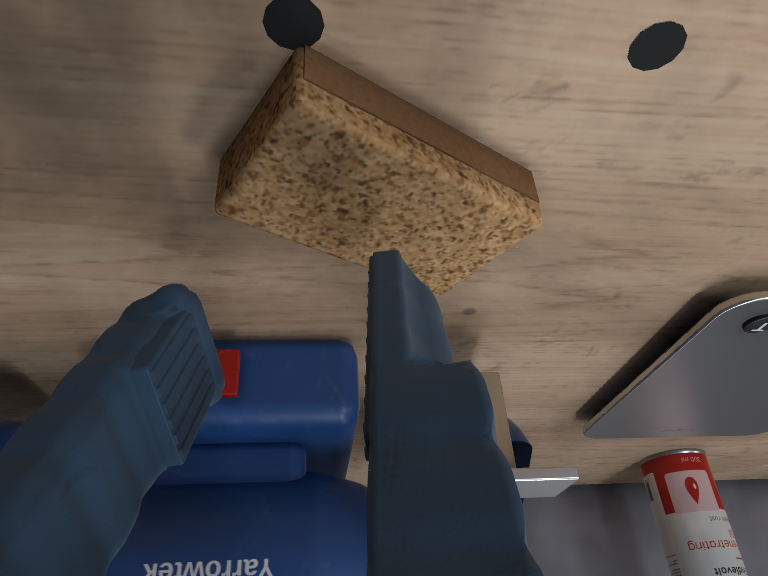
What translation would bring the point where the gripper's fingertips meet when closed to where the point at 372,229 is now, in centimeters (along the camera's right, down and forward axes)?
(-0.2, -2.7, 3.4)

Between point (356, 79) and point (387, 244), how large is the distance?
2.56 inches

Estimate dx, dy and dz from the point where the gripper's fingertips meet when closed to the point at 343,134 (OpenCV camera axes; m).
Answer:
(-0.010, -0.053, -0.007)

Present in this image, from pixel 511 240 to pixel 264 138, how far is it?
0.345ft

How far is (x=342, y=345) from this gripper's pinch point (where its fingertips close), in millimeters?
161

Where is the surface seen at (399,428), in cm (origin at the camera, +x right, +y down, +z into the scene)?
(0.3, 2.4, 10.1)

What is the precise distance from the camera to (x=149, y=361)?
0.486 feet

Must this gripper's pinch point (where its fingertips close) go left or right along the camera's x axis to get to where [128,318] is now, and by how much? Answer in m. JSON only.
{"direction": "left", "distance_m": 0.071}

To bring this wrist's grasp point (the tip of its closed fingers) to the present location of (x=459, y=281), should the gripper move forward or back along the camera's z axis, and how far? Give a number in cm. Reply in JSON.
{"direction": "forward", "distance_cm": 6.8}

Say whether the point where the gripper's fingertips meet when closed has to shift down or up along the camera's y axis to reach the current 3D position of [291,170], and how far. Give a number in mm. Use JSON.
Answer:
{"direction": "up", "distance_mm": 44}

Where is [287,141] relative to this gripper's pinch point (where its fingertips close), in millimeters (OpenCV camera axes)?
(-28, -51, -6)

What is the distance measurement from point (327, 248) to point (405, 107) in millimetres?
62

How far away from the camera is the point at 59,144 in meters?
0.221

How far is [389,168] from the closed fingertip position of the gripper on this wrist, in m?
0.046

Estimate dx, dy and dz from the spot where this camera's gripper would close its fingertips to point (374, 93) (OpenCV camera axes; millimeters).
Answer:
(-1, -70, 7)

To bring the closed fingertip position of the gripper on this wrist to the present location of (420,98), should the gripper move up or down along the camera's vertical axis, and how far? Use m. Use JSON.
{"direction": "up", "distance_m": 0.072}

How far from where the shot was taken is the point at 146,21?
183mm

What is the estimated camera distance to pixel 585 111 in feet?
0.730

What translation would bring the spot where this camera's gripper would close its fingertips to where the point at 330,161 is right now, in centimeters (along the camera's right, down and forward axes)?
(-1.5, -4.7, 0.3)

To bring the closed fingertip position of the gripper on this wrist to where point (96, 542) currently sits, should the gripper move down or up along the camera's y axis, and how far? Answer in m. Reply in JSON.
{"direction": "down", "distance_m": 0.048}
